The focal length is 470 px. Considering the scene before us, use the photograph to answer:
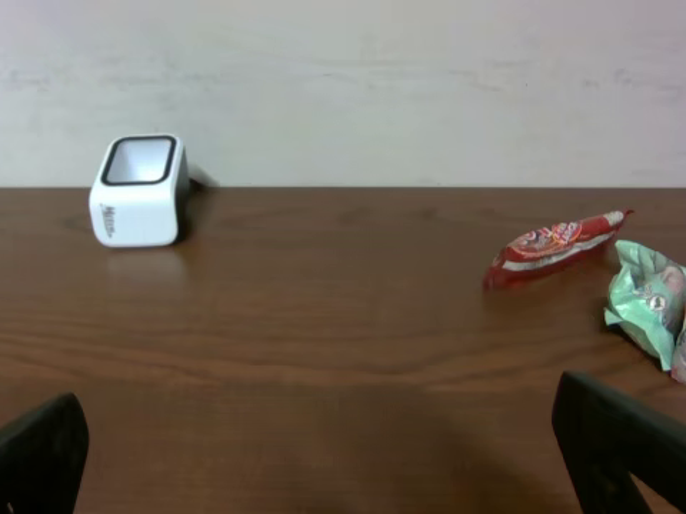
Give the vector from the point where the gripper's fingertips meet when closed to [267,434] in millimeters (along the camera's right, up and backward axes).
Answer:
(-39, -76, -190)

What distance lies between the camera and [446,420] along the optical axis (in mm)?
299

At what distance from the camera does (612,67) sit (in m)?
0.549

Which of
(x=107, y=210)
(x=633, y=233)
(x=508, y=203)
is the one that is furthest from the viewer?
(x=508, y=203)

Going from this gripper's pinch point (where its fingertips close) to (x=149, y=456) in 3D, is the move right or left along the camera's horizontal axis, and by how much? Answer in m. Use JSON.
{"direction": "left", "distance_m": 0.108}

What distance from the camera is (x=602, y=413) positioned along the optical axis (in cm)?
8.2

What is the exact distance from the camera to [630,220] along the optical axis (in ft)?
1.794

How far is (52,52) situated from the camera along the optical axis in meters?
0.522

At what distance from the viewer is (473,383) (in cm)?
32.7

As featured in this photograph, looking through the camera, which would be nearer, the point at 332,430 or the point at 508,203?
the point at 332,430

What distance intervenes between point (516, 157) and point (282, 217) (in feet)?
1.009

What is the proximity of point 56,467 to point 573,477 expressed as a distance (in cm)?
9.5

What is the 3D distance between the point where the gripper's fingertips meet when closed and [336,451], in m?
0.199

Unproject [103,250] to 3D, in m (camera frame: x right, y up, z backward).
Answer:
(-0.252, 0.007, -0.467)

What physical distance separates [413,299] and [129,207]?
28.9 cm

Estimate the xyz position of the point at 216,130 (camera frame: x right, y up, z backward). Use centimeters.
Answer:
(-16.1, 16.0, -57.5)

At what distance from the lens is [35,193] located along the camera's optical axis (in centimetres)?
59.1

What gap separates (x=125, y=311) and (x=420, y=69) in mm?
415

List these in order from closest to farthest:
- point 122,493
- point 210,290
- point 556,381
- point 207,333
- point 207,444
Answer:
point 122,493, point 207,444, point 556,381, point 207,333, point 210,290

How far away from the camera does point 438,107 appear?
56.7 centimetres

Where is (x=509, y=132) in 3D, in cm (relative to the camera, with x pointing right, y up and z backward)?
(20.3, 15.4, -58.5)

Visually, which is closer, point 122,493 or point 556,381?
point 122,493

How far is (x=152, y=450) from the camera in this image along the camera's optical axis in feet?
0.891

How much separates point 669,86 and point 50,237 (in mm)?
728

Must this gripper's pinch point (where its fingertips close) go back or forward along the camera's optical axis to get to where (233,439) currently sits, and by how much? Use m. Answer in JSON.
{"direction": "forward", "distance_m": 0.186}

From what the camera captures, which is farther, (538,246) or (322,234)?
(322,234)

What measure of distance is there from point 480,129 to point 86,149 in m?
0.507
